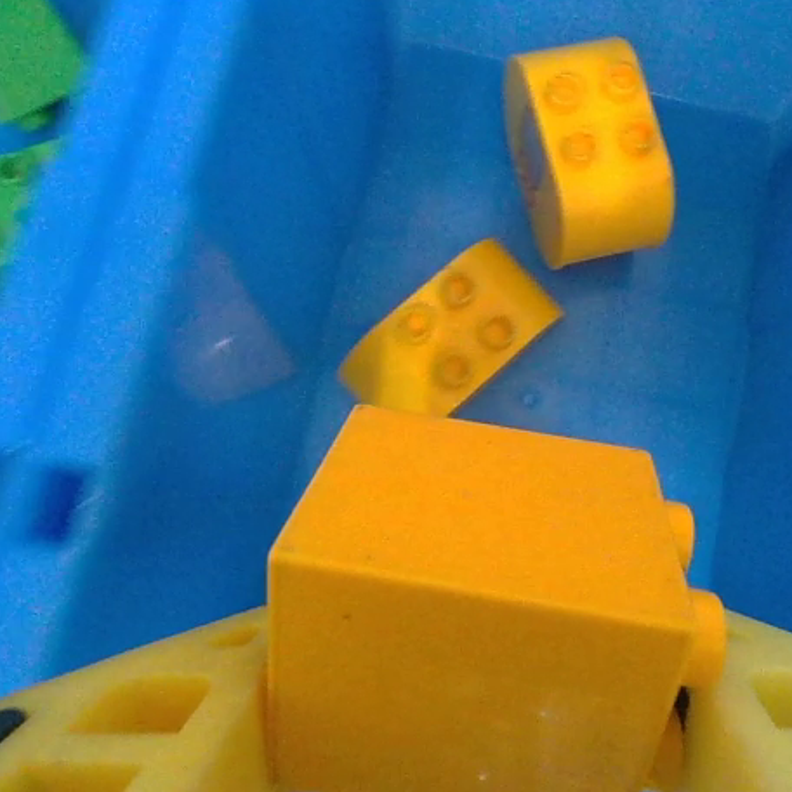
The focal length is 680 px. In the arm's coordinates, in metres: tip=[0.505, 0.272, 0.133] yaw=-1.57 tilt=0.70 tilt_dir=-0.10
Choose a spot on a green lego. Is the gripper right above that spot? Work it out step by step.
Green lego: pixel (7, 42)
Spot straight below the gripper: (475, 636)
Gap right in the image ≈ -0.124 m
Gap up in the image ≈ 0.152 m
Image right, in the arm's axes = (cos(yaw), sin(yaw)) = (cos(-1.57), sin(-1.57)) = (0.001, -1.000)
Image up, in the arm's axes = (-sin(yaw), cos(yaw)) = (1.000, 0.001)
Move = gap right · image right + gap up · image up = -0.124 · (0.001, -1.000) + 0.152 · (1.000, 0.001) = (0.152, 0.124) m
New position = tip + move = (0.505, 0.272) + (0.152, 0.124) = (0.657, 0.396) m
Distance to move = √(0.152² + 0.124²) = 0.196 m
Lined up (within 0.02 m)? 0.196 ≥ 0.02, so no
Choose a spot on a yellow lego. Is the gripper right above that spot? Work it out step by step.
Yellow lego: pixel (589, 155)
Spot straight below the gripper: (475, 636)
Gap right in the image ≈ 0.036 m
Gap up in the image ≈ 0.109 m
Image right, in the arm's axes = (cos(yaw), sin(yaw)) = (cos(-1.57), sin(-1.57)) = (0.001, -1.000)
Image up, in the arm's axes = (-sin(yaw), cos(yaw)) = (1.000, 0.001)
Move = gap right · image right + gap up · image up = 0.036 · (0.001, -1.000) + 0.109 · (1.000, 0.001) = (0.109, -0.036) m
New position = tip + move = (0.505, 0.272) + (0.109, -0.036) = (0.614, 0.236) m
Distance to move = √(0.109² + (-0.036)²) = 0.115 m
Lined up (within 0.02 m)? 0.115 ≥ 0.02, so no
